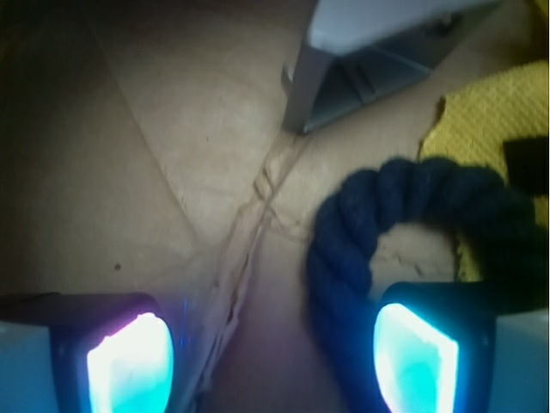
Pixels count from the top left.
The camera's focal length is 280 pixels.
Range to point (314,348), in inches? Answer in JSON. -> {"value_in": 3.1}
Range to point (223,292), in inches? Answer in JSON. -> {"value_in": 3.1}
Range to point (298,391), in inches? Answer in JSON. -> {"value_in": 3.0}
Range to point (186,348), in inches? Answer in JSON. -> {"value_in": 3.0}
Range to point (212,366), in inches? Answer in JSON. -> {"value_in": 3.0}
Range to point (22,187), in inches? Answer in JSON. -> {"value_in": 3.2}
